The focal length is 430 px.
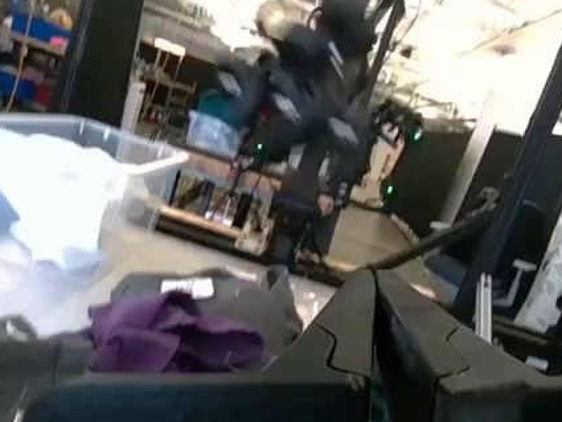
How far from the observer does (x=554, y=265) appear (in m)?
2.63

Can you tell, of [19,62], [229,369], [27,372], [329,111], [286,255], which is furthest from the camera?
[19,62]

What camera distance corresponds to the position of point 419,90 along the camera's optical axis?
14.785 ft

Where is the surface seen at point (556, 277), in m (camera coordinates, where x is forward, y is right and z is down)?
(2.650, 1.850, 0.445)

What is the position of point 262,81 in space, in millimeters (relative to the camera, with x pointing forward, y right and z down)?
(472, -18, -140)

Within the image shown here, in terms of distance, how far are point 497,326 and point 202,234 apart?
596 millimetres

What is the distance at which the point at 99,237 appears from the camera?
0.53m

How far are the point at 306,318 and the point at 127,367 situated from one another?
0.35 metres

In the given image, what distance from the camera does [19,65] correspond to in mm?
3955

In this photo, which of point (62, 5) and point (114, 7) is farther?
point (62, 5)

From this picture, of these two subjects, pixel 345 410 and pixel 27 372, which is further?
pixel 27 372

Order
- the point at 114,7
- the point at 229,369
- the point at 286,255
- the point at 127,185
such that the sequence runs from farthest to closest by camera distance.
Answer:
the point at 114,7, the point at 286,255, the point at 127,185, the point at 229,369

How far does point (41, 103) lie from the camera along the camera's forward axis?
13.210 feet

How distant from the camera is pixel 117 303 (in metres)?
0.37

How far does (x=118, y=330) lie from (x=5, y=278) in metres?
0.25

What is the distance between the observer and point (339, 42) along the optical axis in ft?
1.53

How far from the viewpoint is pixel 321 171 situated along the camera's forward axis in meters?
0.73

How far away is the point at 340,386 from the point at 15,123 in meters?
0.61

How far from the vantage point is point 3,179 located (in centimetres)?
50.3

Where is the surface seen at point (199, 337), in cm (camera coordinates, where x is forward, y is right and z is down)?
(36.0, -6.5, 10.4)

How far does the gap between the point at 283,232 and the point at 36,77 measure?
13.187 ft

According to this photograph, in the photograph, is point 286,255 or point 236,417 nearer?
point 236,417

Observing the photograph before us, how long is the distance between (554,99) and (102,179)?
0.71 metres
